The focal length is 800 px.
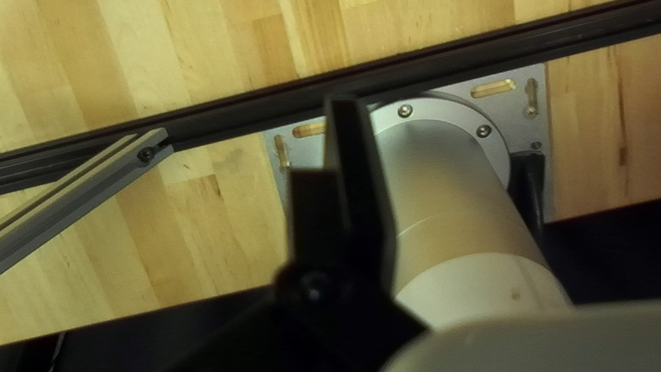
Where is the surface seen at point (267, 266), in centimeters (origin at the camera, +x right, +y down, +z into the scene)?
(-4.6, 5.8, 58.3)

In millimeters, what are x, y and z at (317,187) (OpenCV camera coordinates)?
(-2, 0, 130)

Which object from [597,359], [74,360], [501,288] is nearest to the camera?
[597,359]

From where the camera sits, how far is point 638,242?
668 mm

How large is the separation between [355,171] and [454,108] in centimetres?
40.2

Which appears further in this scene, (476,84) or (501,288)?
(476,84)

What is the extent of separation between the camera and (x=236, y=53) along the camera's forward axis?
19.38 inches

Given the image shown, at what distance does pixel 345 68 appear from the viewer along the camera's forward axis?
507mm

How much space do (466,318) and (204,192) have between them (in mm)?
239

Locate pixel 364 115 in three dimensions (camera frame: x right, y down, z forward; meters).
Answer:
(0.006, -0.012, 0.134)

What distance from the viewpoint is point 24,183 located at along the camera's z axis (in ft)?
1.64

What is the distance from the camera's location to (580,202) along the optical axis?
58.1cm

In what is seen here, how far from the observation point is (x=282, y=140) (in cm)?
52.3

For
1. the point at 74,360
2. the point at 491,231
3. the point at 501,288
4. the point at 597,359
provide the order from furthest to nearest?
1. the point at 74,360
2. the point at 491,231
3. the point at 501,288
4. the point at 597,359

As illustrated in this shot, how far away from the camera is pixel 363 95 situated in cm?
50.8

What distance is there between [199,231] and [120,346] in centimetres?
35.2

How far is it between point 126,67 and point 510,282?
266mm

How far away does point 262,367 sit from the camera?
9.8cm

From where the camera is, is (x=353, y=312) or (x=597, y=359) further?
(x=353, y=312)

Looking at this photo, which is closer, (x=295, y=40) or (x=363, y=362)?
(x=363, y=362)

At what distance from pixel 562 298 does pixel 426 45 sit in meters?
0.19

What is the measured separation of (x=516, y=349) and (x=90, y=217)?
0.50m

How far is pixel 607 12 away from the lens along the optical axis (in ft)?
1.66
